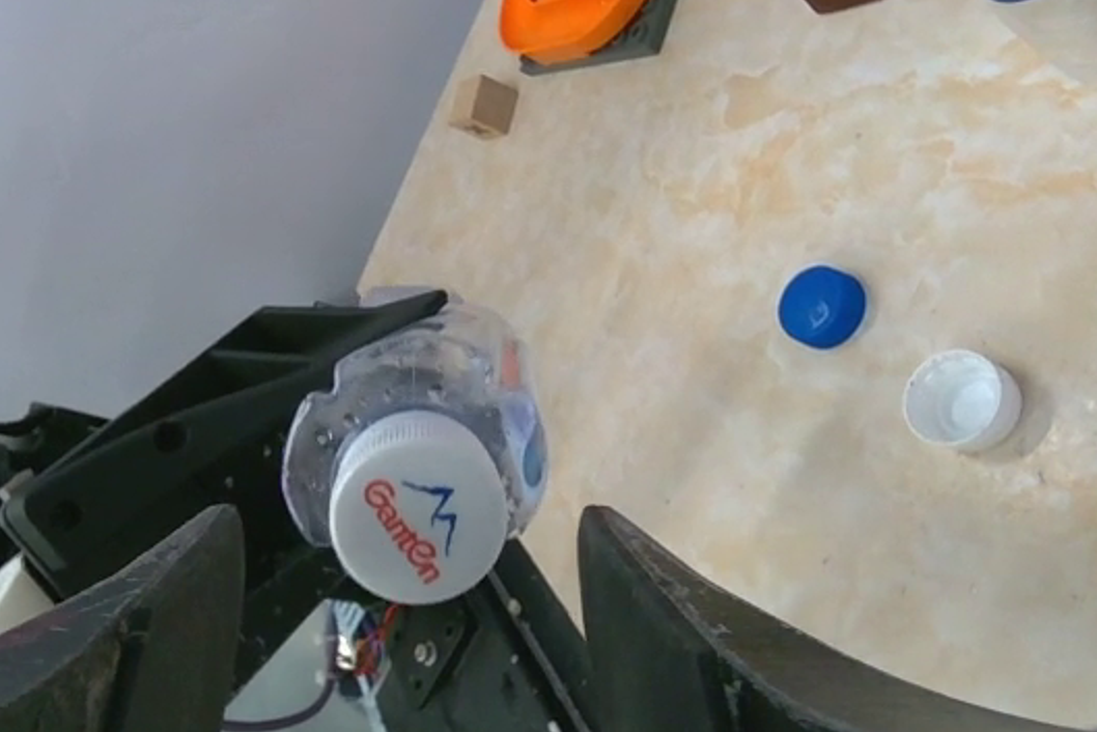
**Putting the blue cap at column 822, row 303 and the white cap at column 419, row 504 in a lunchbox without changing their sideways order in the image, on which side does the blue cap at column 822, row 303 end up: right or left?**
right

**Would a coin placed midway between the white cap at column 419, row 504 and the blue cap at column 822, row 303 be on the right of the blue cap at column 822, row 303 in the photo?**
no

**Of the statements the white cap at column 419, row 504 is nearer or the blue cap at column 822, row 303 is nearer, regarding closeness to the lens, which one is an error?**
the blue cap is nearer

